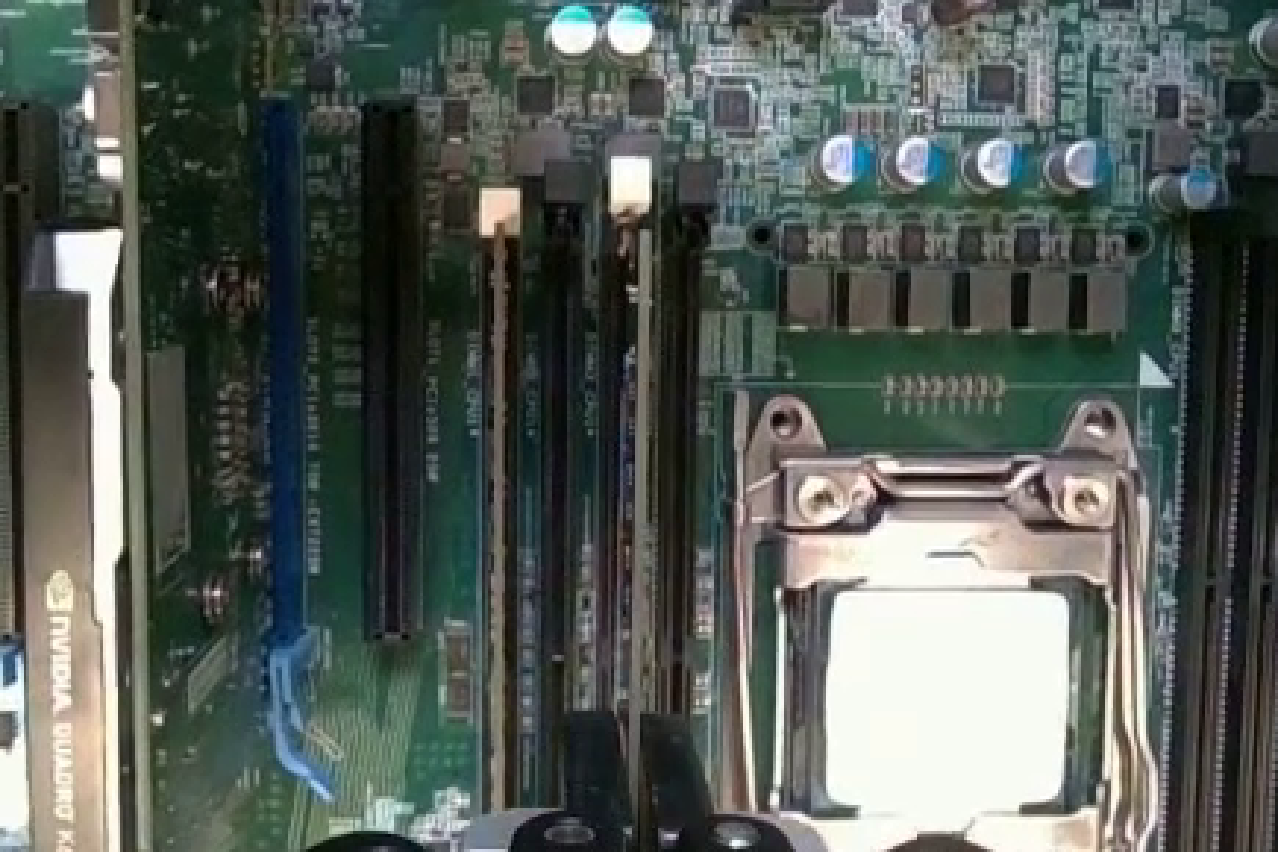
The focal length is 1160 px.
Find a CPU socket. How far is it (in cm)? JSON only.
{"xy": [962, 594], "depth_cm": 19.8}
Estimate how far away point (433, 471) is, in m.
0.199
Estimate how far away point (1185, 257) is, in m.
0.201
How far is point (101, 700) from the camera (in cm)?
13.0
